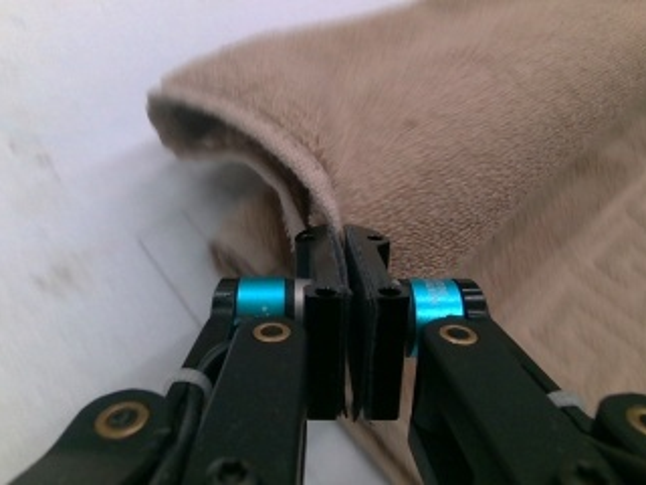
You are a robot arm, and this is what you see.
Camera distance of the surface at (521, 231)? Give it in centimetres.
18.3 cm
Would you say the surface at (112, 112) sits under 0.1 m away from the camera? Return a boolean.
False
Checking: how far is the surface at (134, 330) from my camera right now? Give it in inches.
5.3 in
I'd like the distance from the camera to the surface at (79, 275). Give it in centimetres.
14.1 cm
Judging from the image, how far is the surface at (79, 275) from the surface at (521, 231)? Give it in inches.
6.6 in
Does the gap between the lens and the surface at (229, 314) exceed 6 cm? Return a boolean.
True
